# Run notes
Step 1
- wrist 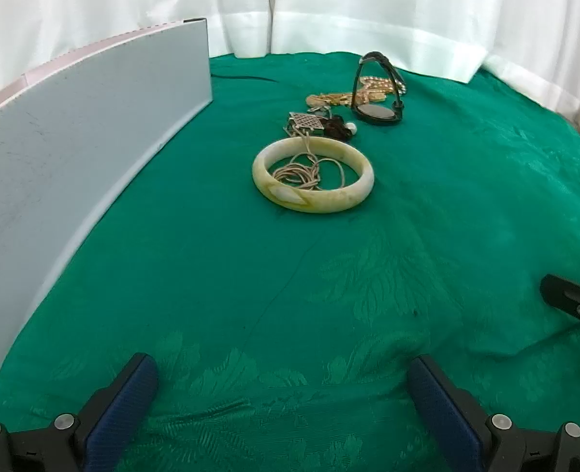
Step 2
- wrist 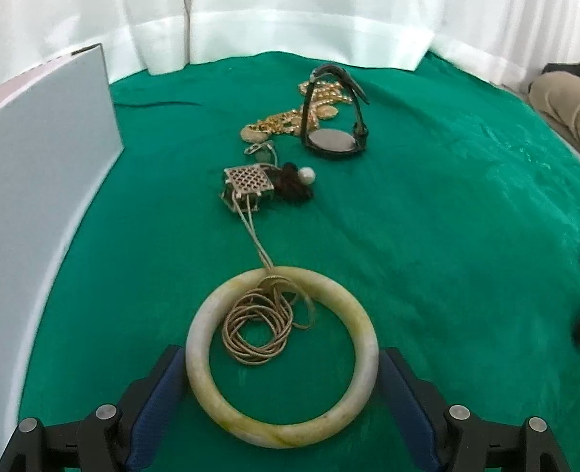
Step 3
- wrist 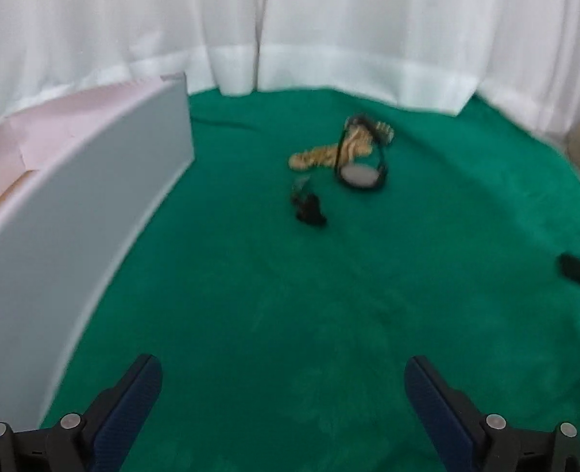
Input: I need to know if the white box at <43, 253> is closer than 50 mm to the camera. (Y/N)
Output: N
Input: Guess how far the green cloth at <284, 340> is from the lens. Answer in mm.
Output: 159
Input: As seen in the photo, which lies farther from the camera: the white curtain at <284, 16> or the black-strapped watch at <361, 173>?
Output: white curtain
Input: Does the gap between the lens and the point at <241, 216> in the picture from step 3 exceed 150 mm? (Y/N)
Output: Y
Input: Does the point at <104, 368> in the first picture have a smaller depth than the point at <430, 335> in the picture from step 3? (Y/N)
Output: Y
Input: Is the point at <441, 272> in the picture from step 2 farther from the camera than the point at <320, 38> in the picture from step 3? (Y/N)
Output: N
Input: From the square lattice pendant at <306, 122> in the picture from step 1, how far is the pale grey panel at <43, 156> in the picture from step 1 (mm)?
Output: 188
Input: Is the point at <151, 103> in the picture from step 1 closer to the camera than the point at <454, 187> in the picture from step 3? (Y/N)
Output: Y
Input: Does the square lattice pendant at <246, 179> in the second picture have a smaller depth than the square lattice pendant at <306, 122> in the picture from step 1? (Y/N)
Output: Y
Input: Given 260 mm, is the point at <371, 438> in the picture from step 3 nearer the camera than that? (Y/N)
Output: Y
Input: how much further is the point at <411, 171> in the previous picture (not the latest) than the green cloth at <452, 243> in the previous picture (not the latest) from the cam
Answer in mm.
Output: 49
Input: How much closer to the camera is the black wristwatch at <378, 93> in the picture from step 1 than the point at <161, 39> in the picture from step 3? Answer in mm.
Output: 65
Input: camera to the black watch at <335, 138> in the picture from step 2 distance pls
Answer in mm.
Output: 221
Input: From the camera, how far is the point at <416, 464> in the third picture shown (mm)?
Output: 106
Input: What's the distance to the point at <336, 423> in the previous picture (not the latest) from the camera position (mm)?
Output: 88
